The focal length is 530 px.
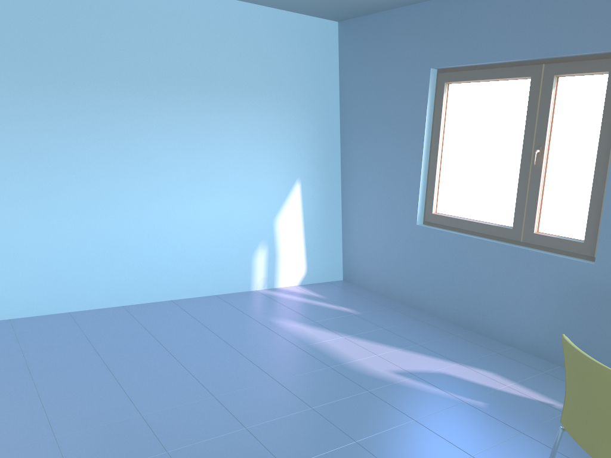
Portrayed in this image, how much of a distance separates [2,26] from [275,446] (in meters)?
3.21

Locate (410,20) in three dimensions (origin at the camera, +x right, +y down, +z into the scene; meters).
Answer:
(0.86, -1.72, 4.36)

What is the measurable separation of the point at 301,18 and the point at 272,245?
2113 millimetres

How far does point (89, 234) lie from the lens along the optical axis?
3939 millimetres

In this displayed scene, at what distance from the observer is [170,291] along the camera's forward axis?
4352 millimetres

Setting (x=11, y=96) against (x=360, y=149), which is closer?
(x=11, y=96)

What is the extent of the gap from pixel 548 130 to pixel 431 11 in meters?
1.40

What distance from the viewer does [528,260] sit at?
3.60 m

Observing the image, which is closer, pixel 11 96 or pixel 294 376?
pixel 294 376

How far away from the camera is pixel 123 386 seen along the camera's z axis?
9.41 feet

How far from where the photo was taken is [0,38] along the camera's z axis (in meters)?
3.53

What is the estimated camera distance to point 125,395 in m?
2.78

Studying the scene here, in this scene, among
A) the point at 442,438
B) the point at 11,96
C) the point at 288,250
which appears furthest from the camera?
the point at 288,250

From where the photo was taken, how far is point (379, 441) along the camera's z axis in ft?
8.15

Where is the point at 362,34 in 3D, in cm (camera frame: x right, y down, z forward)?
(52, -178, 485)

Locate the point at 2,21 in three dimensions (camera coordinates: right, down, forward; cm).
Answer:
(-202, -139, 352)

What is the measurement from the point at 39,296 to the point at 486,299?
3258 mm

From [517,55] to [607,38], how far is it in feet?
1.92

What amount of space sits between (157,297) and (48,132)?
1.50m

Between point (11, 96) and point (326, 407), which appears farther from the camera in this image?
point (11, 96)

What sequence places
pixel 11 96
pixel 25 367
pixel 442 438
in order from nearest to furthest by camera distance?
pixel 442 438 < pixel 25 367 < pixel 11 96

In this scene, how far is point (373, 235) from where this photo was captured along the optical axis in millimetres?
4869

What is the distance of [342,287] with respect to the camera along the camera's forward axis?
5028mm
